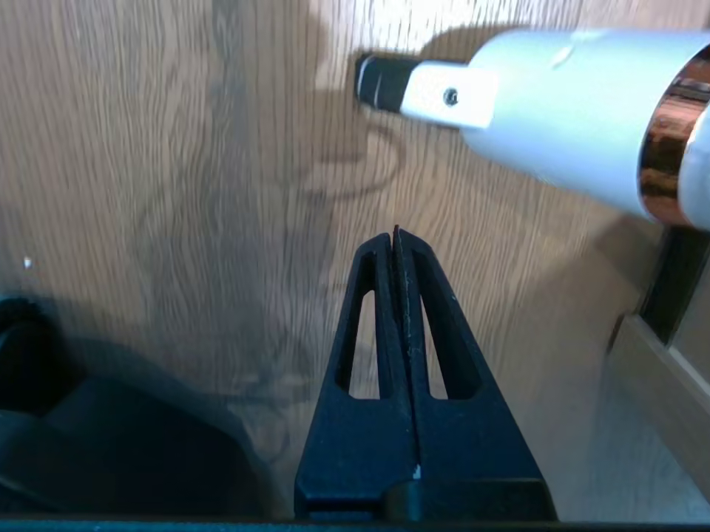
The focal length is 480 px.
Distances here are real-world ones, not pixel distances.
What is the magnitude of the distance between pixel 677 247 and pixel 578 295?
9.2 cm

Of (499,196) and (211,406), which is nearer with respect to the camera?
(499,196)

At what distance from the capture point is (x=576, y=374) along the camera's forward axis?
500 millimetres

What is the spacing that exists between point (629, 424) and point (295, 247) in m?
0.42

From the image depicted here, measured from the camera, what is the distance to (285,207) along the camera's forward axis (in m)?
0.42

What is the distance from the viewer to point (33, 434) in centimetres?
31.7

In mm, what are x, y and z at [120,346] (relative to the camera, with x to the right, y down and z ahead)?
(-243, 84, 490)

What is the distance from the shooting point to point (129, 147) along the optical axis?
0.40 metres

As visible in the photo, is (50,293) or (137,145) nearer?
(137,145)

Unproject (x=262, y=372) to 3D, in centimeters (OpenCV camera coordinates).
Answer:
(-9.7, 11.1, 50.0)

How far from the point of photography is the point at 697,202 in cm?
17.2

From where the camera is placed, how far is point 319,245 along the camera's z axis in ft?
1.42

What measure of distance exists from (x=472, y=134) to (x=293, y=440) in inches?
16.29

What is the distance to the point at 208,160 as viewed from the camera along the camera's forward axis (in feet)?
1.32

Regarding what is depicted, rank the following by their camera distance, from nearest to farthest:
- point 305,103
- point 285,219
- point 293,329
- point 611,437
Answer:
point 305,103, point 285,219, point 293,329, point 611,437

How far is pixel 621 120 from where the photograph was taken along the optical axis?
0.18 metres

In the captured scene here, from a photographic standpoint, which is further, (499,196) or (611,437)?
(611,437)

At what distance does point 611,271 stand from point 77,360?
545 mm

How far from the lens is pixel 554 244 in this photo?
433 mm

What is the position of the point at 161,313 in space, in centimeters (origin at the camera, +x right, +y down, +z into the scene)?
(-19.1, 4.7, 47.0)

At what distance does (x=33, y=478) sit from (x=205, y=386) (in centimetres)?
21.7

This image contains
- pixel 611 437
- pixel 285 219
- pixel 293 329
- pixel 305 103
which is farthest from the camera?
pixel 611 437

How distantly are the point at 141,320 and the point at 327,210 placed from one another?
222 mm
